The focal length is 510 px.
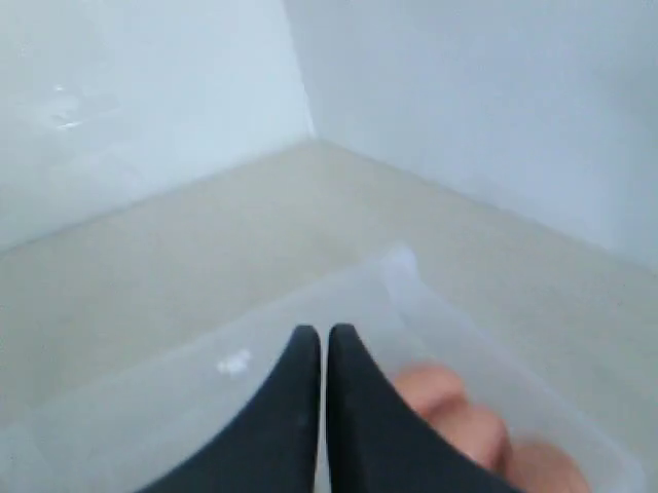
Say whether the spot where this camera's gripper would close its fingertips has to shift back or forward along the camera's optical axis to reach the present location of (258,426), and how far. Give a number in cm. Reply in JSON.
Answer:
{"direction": "back", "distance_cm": 4.4}

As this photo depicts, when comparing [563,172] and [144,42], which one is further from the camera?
[144,42]

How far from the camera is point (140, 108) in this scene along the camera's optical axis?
80.3cm

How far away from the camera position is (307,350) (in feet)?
0.335

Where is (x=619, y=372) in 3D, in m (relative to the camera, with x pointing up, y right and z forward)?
(-0.105, 0.207, 0.364)

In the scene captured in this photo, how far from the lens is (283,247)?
0.616 m

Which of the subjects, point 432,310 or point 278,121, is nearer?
point 432,310

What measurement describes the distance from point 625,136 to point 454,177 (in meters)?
0.236

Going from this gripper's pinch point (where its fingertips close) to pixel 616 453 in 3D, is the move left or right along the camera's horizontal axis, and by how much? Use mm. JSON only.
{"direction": "right", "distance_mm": 144}

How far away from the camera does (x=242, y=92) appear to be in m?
0.885

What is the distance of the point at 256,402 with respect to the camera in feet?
0.273

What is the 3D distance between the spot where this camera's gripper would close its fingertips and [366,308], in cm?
34.5

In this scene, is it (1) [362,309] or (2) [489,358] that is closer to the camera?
(2) [489,358]

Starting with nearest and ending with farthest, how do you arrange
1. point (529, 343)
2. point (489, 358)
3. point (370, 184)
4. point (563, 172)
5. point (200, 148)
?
point (489, 358), point (529, 343), point (563, 172), point (370, 184), point (200, 148)

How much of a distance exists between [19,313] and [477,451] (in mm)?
542

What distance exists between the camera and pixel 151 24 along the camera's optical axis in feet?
2.497

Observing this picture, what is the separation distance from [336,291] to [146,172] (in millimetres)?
533

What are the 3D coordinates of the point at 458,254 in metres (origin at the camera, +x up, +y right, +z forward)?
(-0.030, 0.136, 0.527)

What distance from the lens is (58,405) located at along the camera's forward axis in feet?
1.239

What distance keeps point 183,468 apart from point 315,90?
877 millimetres

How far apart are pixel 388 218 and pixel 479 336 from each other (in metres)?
0.299

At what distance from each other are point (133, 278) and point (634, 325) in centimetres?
52.6

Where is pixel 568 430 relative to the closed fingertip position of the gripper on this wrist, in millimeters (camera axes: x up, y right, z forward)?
(-81, 132, 160)

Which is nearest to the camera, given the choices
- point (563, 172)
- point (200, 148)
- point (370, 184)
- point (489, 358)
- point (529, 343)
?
point (489, 358)

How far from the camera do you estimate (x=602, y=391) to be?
353mm

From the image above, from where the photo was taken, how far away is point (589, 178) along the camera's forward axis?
0.493 metres

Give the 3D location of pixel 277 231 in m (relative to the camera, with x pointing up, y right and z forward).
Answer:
(-0.008, -0.065, 0.657)
